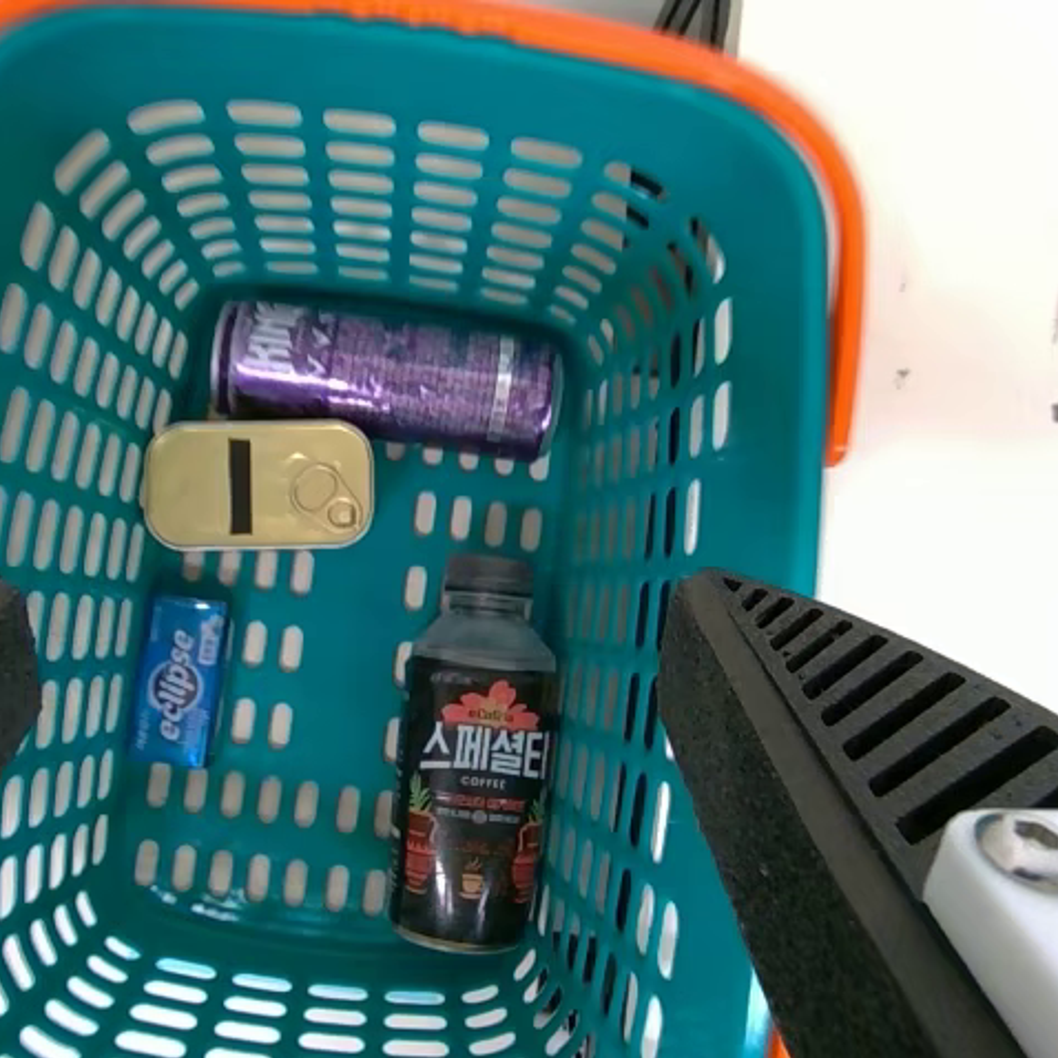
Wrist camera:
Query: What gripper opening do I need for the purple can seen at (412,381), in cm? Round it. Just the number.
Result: 5
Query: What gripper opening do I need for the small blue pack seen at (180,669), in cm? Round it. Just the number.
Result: 4
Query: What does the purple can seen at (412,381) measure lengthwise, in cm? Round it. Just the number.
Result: 15
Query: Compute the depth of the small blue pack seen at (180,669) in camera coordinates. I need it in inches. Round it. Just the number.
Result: 16
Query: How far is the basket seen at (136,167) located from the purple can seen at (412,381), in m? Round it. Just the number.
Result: 0.14
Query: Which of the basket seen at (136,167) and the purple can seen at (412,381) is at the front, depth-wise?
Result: basket
